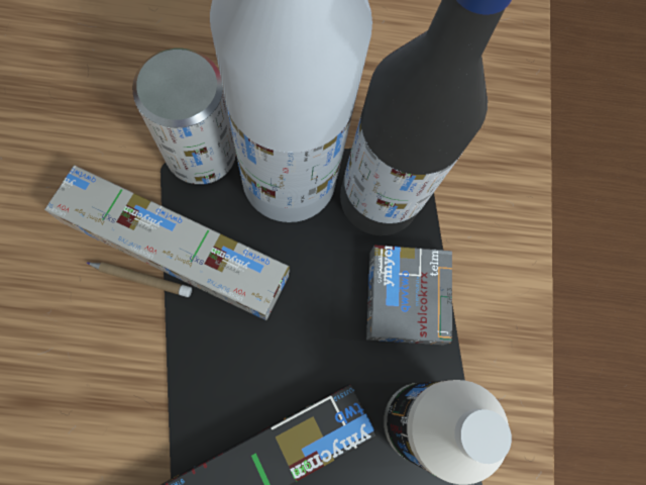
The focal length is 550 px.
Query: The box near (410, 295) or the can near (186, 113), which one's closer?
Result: The can.
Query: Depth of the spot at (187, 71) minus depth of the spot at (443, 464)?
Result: Around 6 centimetres.
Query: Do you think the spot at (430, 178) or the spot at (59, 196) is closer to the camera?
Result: The spot at (430, 178).
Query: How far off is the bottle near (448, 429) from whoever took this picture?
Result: Around 34 centimetres.
